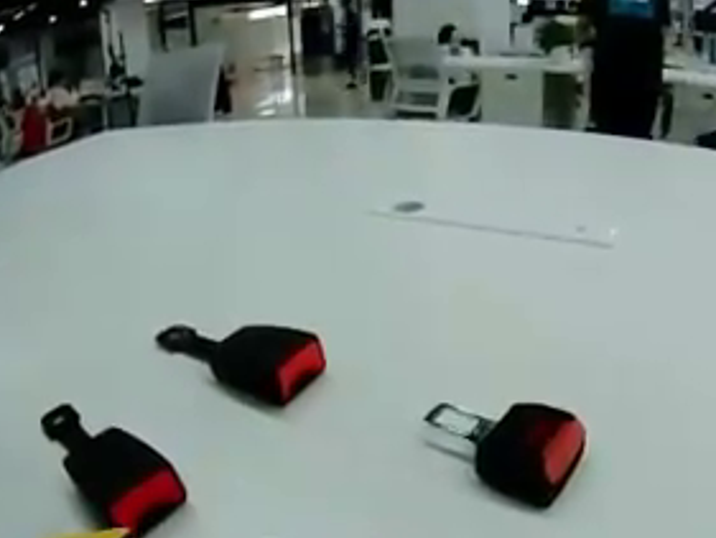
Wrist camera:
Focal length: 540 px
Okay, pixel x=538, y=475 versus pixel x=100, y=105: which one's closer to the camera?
Pixel x=538, y=475.
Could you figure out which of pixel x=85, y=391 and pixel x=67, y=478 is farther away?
Pixel x=85, y=391.
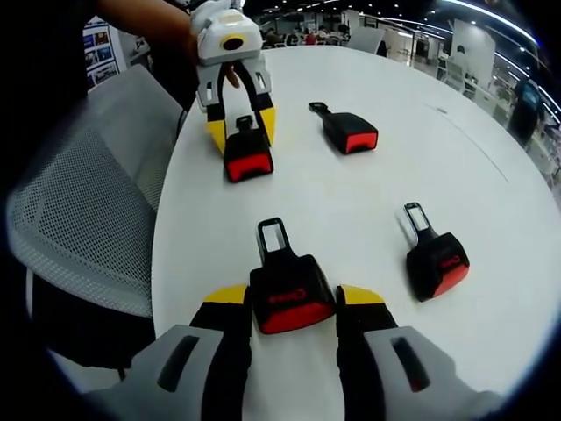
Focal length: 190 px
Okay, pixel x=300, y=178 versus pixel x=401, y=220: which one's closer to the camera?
Pixel x=401, y=220.
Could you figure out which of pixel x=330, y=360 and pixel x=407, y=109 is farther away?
Pixel x=407, y=109.
